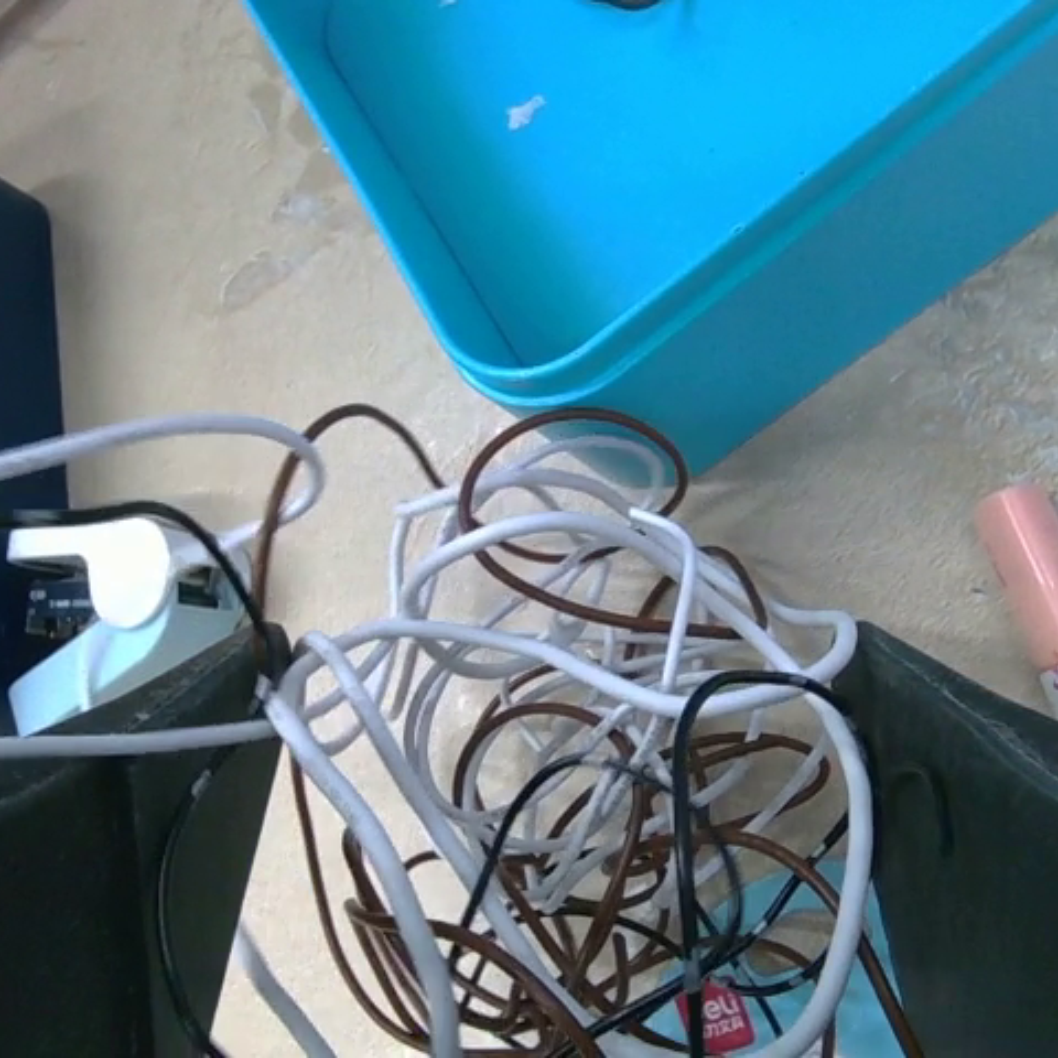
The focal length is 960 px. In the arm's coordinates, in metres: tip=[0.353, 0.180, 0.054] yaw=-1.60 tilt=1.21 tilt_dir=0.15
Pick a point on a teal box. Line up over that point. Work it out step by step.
Teal box: pixel (684, 188)
Going straight down, the gripper lands at: (632, 667)
Offset right in the picture ~ 0.010 m
Offset up in the picture ~ 0.104 m
Picture right, in the arm's axes = (cos(yaw), sin(yaw)) = (cos(-1.60), sin(-1.60)) = (-0.029, -1.000)
Picture up, in the arm's axes = (-sin(yaw), cos(yaw)) = (1.000, -0.029)
Move = offset right * picture right + offset up * picture up = 0.010 * (-0.029, -1.000) + 0.104 * (1.000, -0.029) = (0.104, -0.013) m
Target = tip + move = (0.353, 0.180) + (0.104, -0.013) = (0.457, 0.167) m
Distance to move = sqrt(0.104**2 + (-0.013)**2) = 0.105 m
Lined up to begin with (within 0.02 m)? 0.105 >= 0.02, so no
